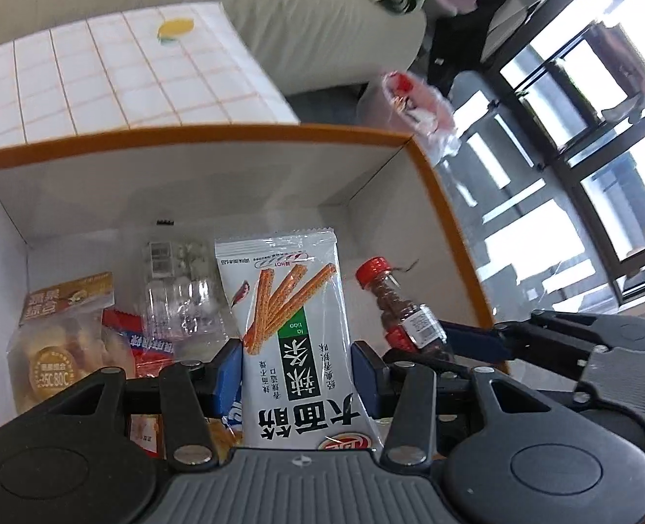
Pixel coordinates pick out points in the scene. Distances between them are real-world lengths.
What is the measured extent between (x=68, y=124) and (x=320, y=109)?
82.5 cm

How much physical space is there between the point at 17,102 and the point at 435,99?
3.008 ft

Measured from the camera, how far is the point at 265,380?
13.9cm

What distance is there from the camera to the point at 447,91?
1.151 meters

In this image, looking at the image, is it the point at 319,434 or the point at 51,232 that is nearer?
the point at 319,434

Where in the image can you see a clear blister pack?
[182,288]

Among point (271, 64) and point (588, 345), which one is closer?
point (588, 345)

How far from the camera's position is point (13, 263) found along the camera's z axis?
172mm

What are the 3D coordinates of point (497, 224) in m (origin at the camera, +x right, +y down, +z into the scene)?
(0.881, -0.186, 1.671)

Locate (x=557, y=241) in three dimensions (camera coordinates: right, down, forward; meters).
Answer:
(1.345, -0.118, 1.766)

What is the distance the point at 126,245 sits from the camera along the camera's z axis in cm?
24.2

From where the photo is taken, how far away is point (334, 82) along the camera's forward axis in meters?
0.798

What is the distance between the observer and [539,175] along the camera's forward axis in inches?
68.83

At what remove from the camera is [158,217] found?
24.8cm

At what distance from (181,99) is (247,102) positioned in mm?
71

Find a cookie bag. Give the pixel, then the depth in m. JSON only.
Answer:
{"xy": [55, 342], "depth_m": 0.152}

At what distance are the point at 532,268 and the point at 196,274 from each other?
187.5 cm

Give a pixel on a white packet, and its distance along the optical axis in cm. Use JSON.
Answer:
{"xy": [294, 327], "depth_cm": 14.9}

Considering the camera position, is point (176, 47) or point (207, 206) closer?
point (207, 206)

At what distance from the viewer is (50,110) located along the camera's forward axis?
0.248 m
